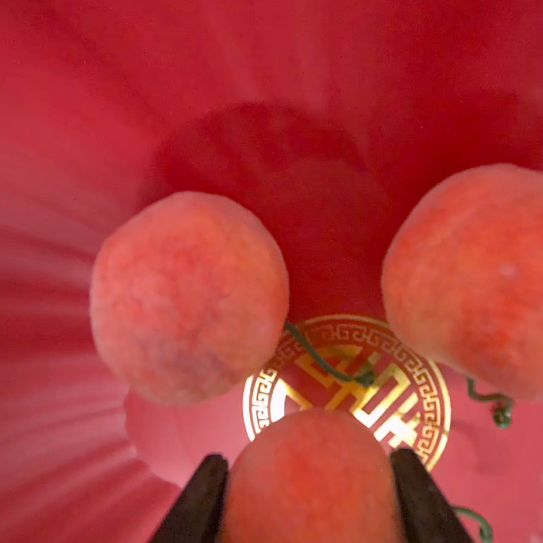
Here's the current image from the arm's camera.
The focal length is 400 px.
- For an observer opposite the camera and looking at it, does the gold emblem appear to the right of the peach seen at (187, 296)?
- No.
- Which way would a fan aimed from the gold emblem at the peach push the air, left or right as seen by the camera?
- Left.
- Suppose the wrist-camera picture is spun 180 degrees. Of the gold emblem or the peach, which ends up closer to the image's top?
- The gold emblem.
